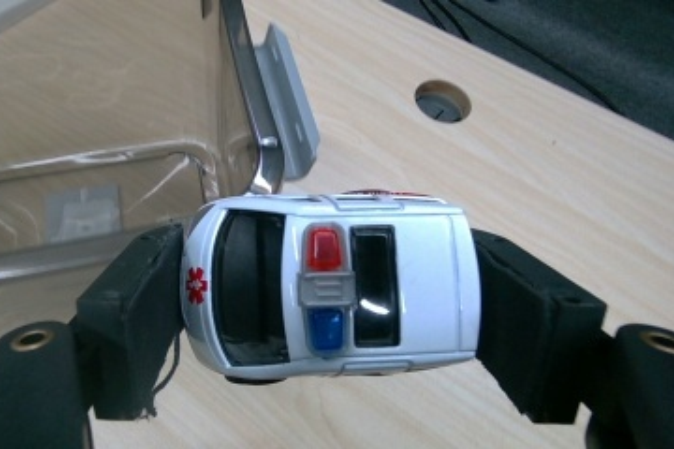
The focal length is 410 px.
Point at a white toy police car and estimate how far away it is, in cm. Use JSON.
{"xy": [332, 277], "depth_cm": 7.3}
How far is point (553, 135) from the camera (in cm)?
34.4
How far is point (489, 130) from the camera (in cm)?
34.2
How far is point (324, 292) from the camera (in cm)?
7.3
